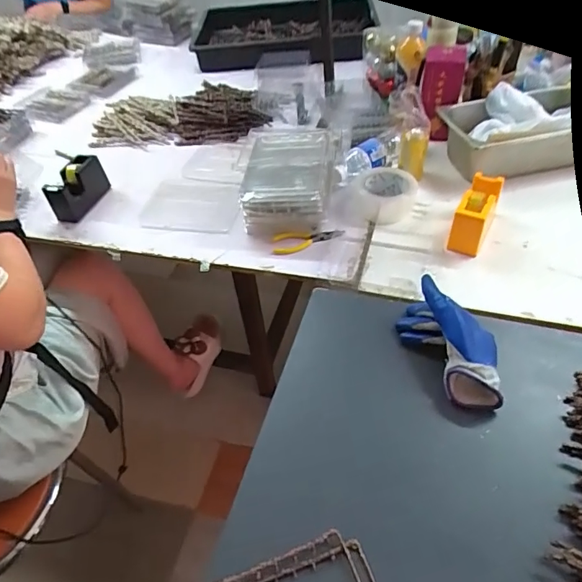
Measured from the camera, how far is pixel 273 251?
2.726 ft

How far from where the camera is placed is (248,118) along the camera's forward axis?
1130 millimetres

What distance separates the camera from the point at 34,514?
82.7 cm

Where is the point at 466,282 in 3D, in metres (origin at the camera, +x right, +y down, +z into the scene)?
(0.279, -0.014, 0.748)

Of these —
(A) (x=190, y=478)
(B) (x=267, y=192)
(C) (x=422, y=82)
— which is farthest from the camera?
(A) (x=190, y=478)

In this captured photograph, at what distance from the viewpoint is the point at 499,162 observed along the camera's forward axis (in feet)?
2.868

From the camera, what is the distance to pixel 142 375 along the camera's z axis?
4.301 ft

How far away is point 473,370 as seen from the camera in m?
0.561

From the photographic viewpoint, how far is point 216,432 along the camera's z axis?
53.38 inches

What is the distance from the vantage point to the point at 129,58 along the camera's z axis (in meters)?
1.453

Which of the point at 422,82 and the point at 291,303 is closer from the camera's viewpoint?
the point at 422,82

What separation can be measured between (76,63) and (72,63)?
1.2 cm

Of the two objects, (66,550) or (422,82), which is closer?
(422,82)

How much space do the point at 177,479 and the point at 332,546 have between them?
948 mm

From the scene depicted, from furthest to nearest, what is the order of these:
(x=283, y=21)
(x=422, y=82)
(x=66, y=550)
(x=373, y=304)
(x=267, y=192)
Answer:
1. (x=283, y=21)
2. (x=66, y=550)
3. (x=422, y=82)
4. (x=267, y=192)
5. (x=373, y=304)

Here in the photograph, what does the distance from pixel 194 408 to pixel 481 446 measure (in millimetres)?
961

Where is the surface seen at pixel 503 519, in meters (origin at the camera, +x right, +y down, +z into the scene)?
(0.227, 0.243, 0.501)

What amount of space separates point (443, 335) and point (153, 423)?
39.35 inches

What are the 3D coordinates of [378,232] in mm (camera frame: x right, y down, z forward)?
(156, -103, 833)

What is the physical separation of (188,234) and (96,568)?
0.822 meters

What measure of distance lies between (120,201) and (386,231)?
0.527m

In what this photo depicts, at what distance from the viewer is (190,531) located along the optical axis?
3.779 feet

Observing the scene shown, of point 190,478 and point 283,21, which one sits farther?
point 283,21
